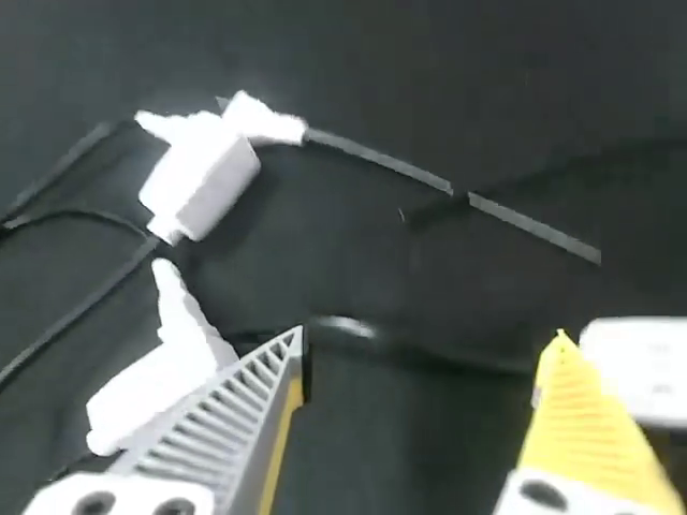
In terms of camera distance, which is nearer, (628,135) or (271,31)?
(628,135)

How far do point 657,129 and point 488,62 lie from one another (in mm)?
79

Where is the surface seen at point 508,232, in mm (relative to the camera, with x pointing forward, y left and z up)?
(196, -67, 11)

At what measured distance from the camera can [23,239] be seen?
25.4cm

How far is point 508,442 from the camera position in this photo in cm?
16.7

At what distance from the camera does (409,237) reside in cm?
20.4

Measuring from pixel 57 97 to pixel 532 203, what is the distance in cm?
27.3

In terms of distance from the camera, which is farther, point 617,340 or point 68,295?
point 68,295

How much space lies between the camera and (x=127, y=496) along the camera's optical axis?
2.79 inches

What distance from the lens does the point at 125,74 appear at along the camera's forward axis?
28.4 centimetres

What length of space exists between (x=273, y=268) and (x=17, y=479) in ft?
0.462

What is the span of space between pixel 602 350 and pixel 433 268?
0.068m

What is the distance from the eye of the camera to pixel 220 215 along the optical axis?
8.96 inches

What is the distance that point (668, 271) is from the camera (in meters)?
0.177

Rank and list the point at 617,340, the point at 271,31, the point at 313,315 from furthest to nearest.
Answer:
the point at 271,31
the point at 313,315
the point at 617,340

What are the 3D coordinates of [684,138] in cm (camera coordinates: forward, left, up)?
(19.6, -13.8, 4.8)

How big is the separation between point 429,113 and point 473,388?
12.6 centimetres

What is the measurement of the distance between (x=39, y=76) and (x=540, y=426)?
33.9cm

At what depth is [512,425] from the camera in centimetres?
16.8

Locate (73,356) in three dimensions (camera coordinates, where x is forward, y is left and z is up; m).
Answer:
(0.222, 0.123, -0.045)

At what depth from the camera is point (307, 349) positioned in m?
0.119

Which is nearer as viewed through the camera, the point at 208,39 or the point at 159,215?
the point at 159,215

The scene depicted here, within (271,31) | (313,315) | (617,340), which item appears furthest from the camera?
(271,31)
